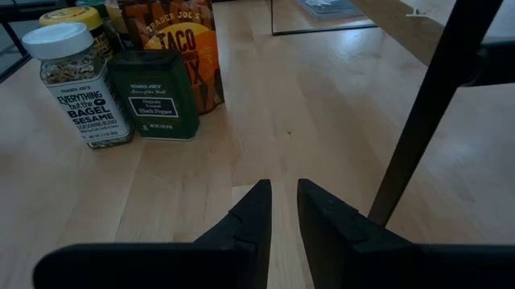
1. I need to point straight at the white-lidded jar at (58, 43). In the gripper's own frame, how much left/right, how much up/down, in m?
0.159 m to the left, 0.059 m up.
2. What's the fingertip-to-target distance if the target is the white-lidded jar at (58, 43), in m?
0.201 m.
